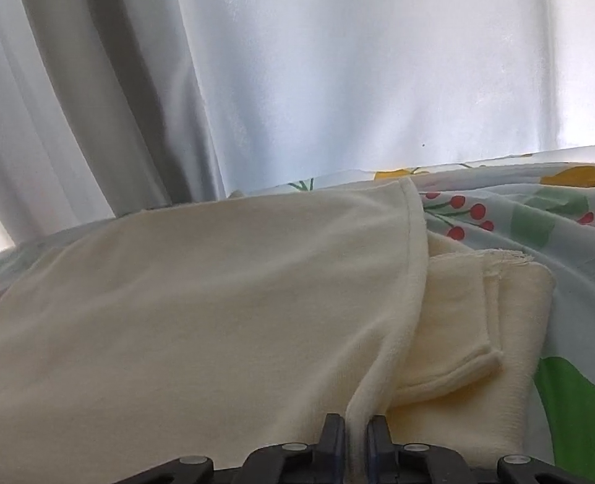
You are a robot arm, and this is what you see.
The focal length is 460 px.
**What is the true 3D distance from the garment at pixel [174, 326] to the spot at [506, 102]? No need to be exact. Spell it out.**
thirty-four centimetres

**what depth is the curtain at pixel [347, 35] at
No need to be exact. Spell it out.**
thirty-eight centimetres

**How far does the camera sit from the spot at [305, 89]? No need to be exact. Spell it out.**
forty-two centimetres

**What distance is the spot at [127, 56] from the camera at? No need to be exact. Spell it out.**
forty-one centimetres

